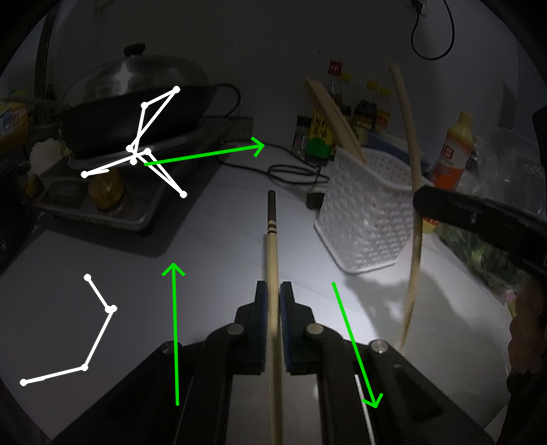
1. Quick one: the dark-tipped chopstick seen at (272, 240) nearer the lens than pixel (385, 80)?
Yes
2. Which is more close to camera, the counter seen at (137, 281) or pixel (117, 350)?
pixel (117, 350)
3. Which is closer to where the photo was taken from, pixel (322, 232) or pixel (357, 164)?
pixel (357, 164)
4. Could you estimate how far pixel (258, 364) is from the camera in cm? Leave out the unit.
6.5
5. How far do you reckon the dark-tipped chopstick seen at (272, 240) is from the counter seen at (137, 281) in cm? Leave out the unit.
15.1
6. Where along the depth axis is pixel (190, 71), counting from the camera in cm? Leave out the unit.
24.5
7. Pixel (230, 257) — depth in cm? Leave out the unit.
22.9
